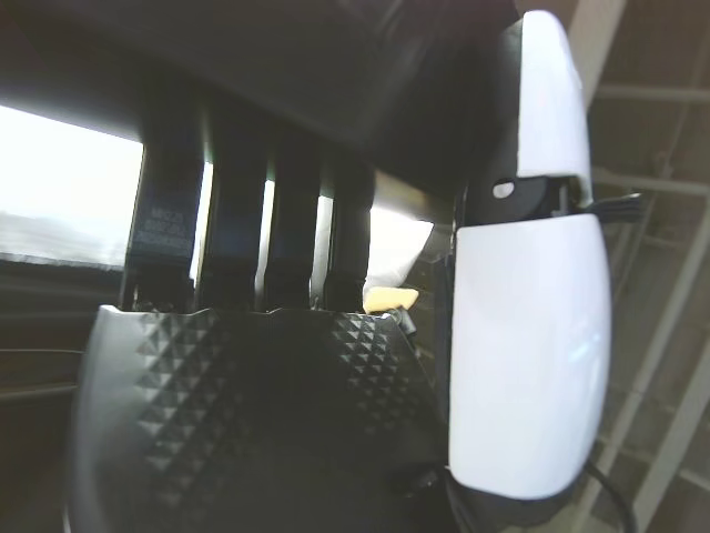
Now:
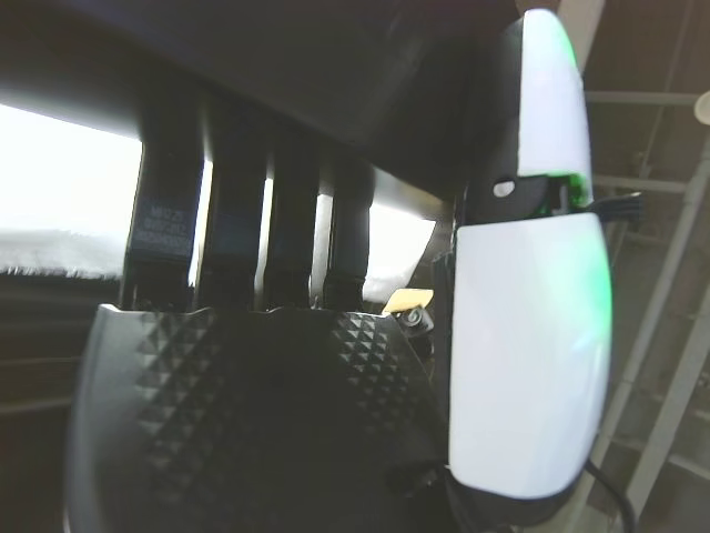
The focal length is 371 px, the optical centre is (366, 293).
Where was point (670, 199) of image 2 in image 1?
[692, 201]
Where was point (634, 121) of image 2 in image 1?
[656, 119]
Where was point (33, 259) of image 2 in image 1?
out of view
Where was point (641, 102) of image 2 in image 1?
[665, 99]
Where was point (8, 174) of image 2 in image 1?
out of view
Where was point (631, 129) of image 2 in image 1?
[653, 127]
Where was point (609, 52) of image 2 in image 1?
[633, 47]
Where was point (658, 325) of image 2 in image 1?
[673, 334]
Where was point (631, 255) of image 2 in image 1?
[648, 260]
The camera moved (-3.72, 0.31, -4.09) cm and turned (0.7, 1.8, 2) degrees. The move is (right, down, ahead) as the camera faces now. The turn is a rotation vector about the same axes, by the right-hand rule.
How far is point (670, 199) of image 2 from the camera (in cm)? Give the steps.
Same point in image 1: (692, 201)
Lens distortion: too large to triangulate
Depth by eye ≈ 181.3 cm
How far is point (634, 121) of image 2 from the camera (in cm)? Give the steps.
Same point in image 1: (656, 119)
Lens distortion: too large to triangulate
Depth by eye ≈ 194.5 cm
